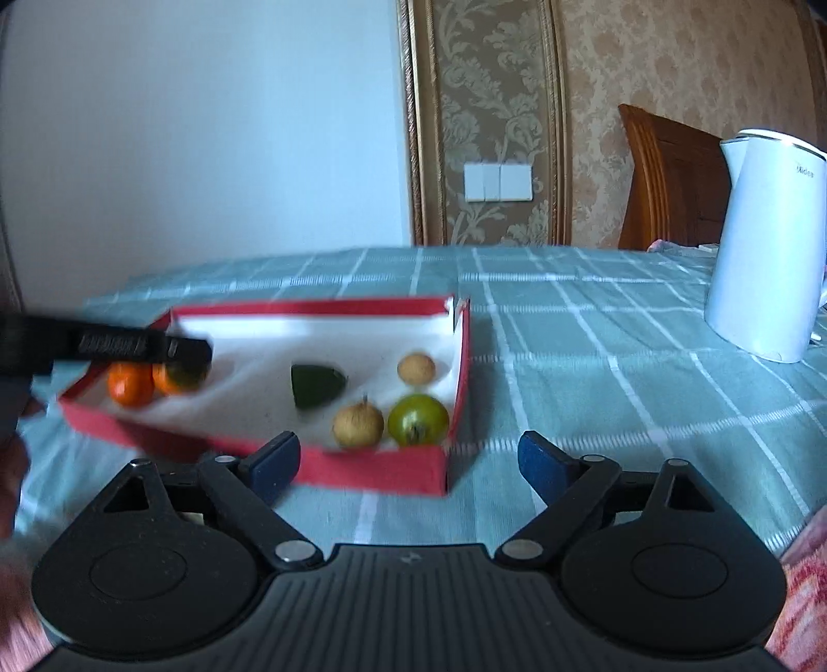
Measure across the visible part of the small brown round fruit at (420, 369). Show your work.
Actual size ≈ 2.7 cm
Edges: (397, 369), (435, 369)
Size in pixels = 435 - 397 = 38 px
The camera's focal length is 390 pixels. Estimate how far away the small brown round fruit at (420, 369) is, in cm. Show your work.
Depth = focal length * actual size / size in pixels = 390 * 2.7 / 38 = 27.7 cm
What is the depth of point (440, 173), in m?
0.791
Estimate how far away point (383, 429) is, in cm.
21.7
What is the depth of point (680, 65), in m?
0.782
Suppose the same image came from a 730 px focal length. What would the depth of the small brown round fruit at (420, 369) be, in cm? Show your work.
Depth = focal length * actual size / size in pixels = 730 * 2.7 / 38 = 51.9 cm
